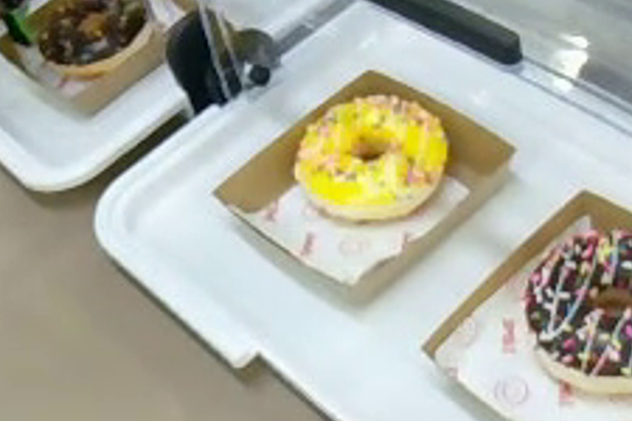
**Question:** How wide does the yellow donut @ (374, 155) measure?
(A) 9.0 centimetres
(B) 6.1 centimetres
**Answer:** A

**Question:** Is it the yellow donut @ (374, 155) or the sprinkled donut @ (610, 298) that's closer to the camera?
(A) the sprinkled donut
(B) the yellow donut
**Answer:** A

